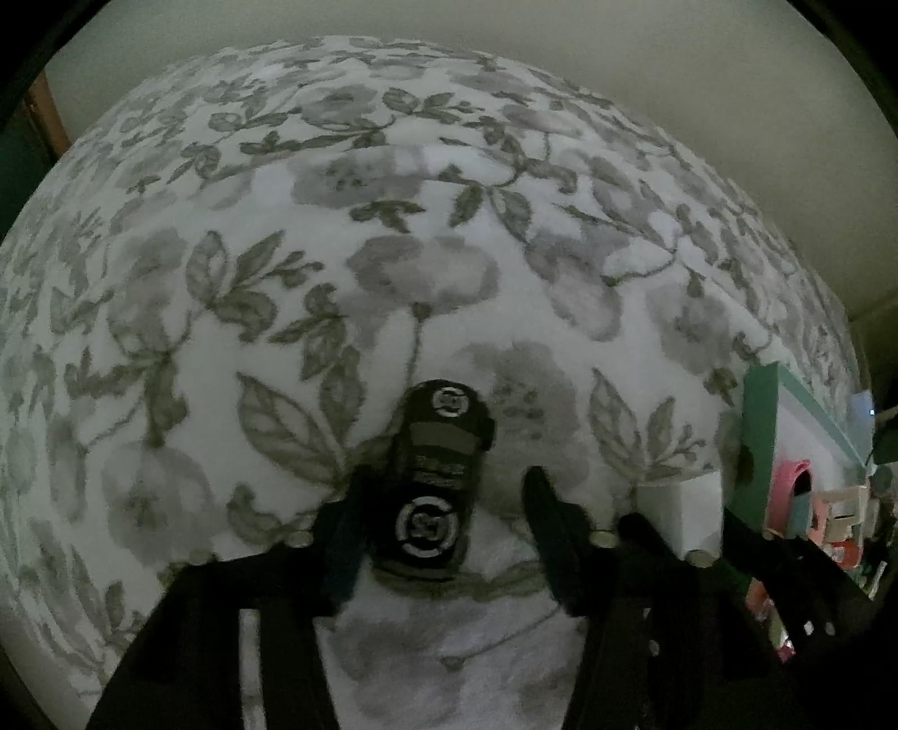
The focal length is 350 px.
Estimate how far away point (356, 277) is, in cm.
14.5
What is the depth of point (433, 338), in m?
0.142
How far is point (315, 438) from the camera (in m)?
0.124
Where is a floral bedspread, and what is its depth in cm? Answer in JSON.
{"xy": [282, 237], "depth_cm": 14.6}
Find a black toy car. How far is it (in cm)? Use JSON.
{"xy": [422, 505], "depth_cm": 10.1}
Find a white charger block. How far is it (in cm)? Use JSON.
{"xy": [684, 513], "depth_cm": 10.7}
